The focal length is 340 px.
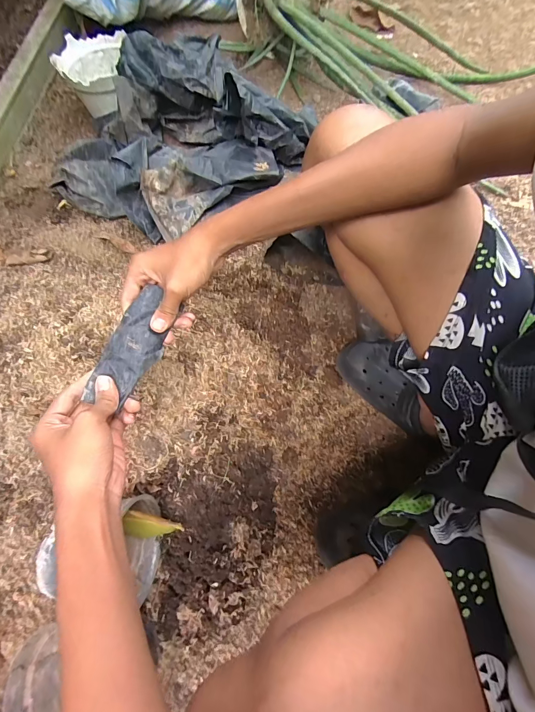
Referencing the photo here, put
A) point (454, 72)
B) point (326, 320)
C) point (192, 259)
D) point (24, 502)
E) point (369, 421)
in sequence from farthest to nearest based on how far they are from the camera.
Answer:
point (454, 72)
point (326, 320)
point (369, 421)
point (24, 502)
point (192, 259)

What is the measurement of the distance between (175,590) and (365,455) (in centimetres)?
33.4

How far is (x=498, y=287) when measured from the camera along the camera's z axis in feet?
1.111

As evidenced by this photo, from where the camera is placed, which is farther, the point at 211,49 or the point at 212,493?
the point at 211,49

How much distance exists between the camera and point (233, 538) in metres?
0.469

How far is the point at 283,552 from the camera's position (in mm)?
501

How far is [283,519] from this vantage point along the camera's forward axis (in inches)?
20.58

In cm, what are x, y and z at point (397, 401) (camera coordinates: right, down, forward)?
(20.1, 7.1, 52.2)

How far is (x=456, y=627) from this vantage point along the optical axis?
9.41 inches

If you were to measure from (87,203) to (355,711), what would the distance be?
2.707 ft

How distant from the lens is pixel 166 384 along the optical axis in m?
0.493

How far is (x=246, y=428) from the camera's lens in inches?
20.91

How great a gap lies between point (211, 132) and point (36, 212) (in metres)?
0.413

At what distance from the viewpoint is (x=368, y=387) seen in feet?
1.773

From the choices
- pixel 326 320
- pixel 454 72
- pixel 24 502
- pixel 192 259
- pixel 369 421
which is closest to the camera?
pixel 192 259

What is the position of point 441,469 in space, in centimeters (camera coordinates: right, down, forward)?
(20.2, 13.2, 39.1)

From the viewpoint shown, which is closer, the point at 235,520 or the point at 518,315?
the point at 518,315

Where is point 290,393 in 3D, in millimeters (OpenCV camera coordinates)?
(36, 61, 545)

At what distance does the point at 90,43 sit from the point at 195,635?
1.186m

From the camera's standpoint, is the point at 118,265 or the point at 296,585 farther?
the point at 118,265

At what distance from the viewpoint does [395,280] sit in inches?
14.19

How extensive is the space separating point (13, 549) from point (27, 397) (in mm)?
197

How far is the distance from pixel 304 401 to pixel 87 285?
1.297 ft
